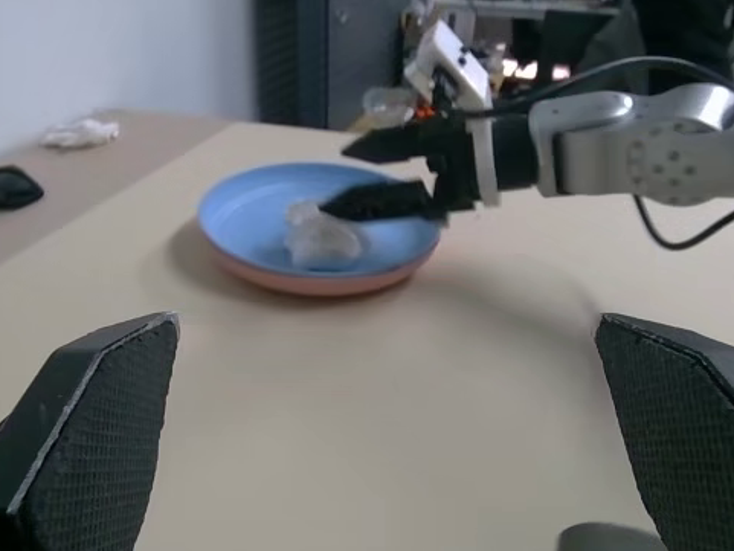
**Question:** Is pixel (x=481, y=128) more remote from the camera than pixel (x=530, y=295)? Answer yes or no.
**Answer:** No.

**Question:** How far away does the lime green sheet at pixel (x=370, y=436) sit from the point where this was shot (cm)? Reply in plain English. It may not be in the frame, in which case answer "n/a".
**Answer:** n/a

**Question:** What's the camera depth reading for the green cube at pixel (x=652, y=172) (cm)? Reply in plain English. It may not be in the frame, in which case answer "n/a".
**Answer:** n/a

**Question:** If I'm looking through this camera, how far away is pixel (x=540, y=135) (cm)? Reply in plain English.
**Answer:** I'd estimate 37.1 cm.

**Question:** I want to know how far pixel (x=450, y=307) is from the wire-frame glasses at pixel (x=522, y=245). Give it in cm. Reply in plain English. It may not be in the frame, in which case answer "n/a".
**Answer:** n/a

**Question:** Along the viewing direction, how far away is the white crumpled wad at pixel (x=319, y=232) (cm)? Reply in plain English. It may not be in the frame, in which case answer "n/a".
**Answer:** The white crumpled wad at pixel (x=319, y=232) sits about 42.5 cm away.

